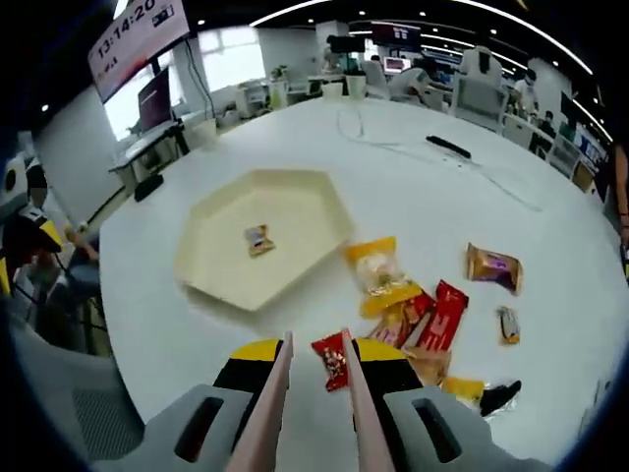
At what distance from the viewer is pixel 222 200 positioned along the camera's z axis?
0.894 feet

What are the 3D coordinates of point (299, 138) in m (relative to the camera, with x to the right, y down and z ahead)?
(-0.044, -0.252, 0.450)

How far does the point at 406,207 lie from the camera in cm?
25.0

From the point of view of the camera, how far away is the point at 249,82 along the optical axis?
3337 mm

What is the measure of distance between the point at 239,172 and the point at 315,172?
185 mm

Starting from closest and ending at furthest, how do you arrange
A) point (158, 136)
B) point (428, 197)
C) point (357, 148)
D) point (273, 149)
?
1. point (428, 197)
2. point (357, 148)
3. point (273, 149)
4. point (158, 136)

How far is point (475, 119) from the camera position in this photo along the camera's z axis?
104.6 centimetres

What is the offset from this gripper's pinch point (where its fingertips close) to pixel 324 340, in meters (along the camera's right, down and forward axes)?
(-0.006, 0.020, 0.022)

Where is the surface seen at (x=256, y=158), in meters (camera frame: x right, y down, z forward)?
(-0.129, -0.178, 0.397)

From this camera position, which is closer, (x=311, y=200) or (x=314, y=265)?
(x=314, y=265)

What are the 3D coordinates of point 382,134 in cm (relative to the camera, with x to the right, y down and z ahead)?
(15.7, -26.6, 43.6)

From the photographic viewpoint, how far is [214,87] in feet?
10.297

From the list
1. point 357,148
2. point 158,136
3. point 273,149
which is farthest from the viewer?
point 158,136

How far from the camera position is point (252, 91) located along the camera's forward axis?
334.7 cm

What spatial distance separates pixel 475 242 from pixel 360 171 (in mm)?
205

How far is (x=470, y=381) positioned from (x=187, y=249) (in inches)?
12.38

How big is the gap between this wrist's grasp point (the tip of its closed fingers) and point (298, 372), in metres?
0.052

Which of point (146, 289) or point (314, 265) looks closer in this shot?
point (314, 265)

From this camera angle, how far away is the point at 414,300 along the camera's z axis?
0.152 meters

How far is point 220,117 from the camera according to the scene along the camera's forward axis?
3.483 m

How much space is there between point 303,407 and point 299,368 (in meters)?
0.033

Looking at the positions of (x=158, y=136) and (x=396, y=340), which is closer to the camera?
(x=396, y=340)

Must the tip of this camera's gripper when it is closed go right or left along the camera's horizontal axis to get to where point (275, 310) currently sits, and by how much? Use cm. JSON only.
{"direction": "left", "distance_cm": 4.9}

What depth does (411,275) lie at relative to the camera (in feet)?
0.610

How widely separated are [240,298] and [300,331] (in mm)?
65

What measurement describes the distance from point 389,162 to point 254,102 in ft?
14.784

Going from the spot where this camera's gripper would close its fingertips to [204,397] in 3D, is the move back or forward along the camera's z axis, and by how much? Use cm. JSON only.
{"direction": "back", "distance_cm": 8.1}
